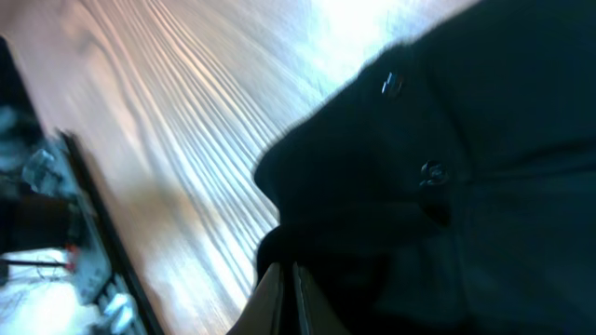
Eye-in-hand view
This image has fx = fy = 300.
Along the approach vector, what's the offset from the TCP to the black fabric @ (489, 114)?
4.5 centimeters
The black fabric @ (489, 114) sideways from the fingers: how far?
Right by 7.6 centimeters
